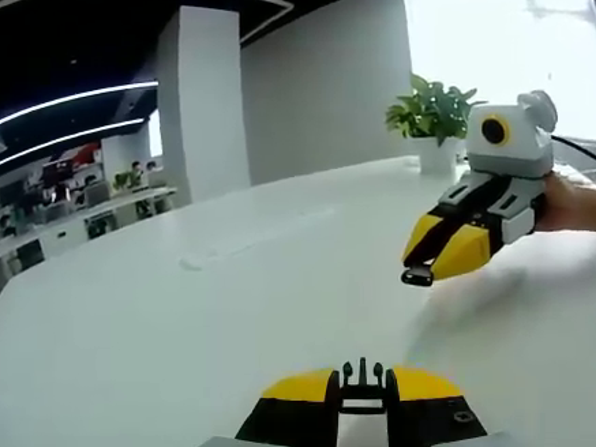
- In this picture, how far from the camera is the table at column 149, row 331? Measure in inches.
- 9.1 in.
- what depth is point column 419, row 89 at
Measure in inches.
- 35.6 in.
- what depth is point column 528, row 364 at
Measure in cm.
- 11.5 cm.
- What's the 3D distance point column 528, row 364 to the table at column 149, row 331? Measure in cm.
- 30.0 cm.
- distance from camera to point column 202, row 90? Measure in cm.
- 263.6 cm.
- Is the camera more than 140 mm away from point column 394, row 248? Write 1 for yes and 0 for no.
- 1
